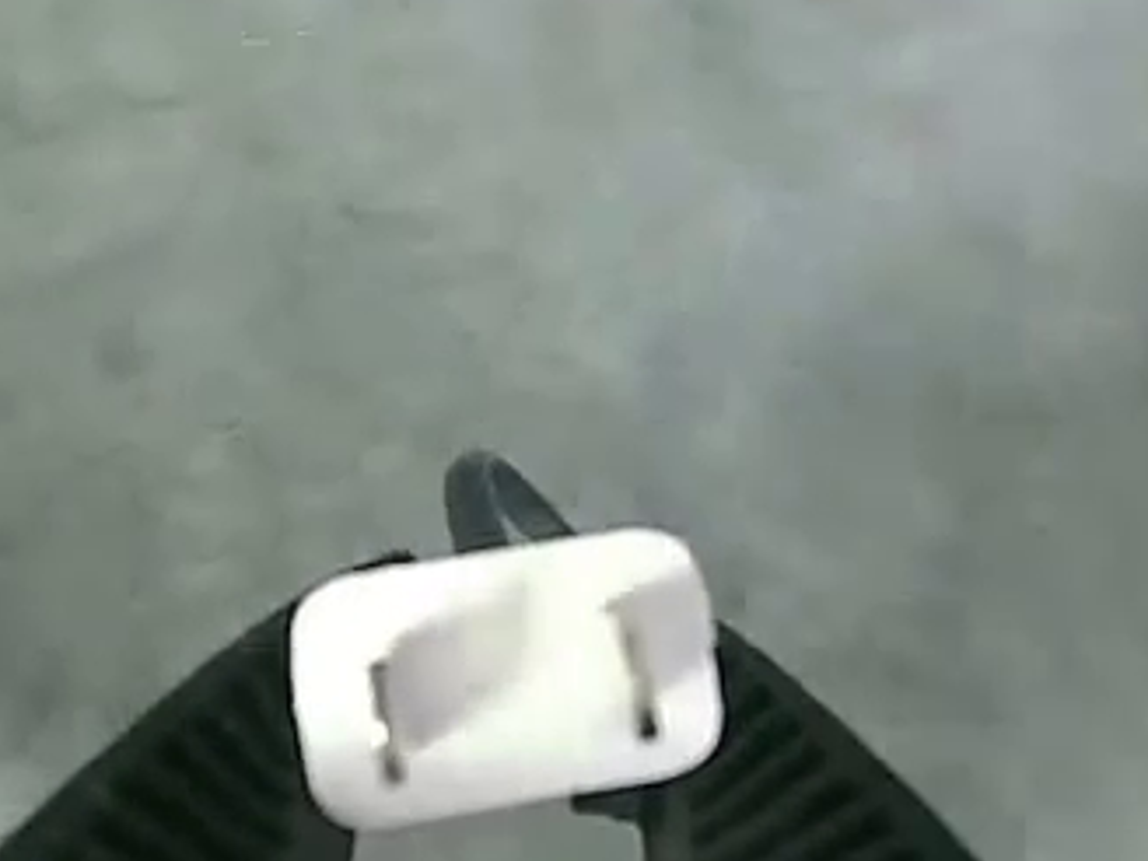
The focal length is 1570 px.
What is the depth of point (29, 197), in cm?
22.1
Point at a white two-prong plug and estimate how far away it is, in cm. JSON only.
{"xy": [533, 673], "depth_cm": 10.7}
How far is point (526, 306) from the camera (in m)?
0.236
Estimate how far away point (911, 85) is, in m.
0.231
